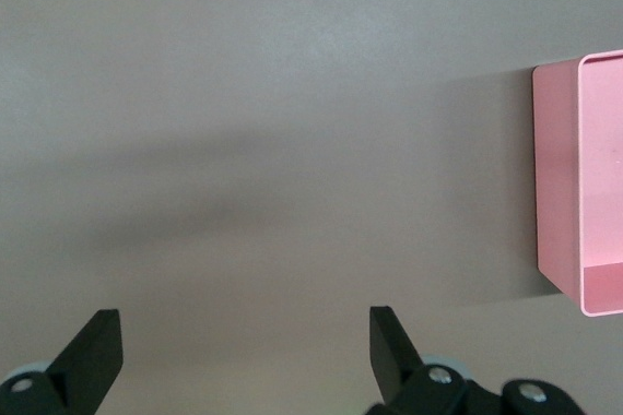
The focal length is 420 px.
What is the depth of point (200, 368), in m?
0.64
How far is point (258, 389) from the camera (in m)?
0.64
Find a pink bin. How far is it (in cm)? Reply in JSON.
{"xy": [592, 225], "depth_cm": 60.1}
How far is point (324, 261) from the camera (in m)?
0.61
